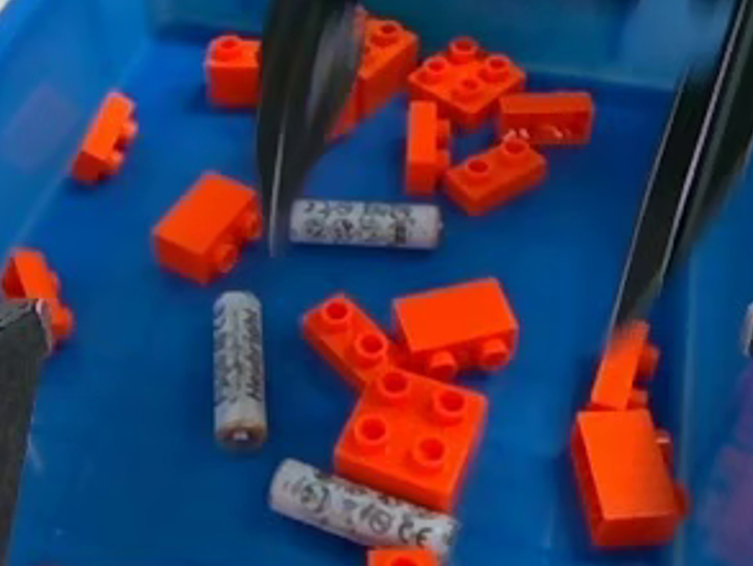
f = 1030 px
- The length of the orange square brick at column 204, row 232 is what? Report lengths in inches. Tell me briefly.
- Around 1.3 inches, longest side.
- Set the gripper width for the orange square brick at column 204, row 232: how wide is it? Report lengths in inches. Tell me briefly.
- Probably around 0.9 inches.
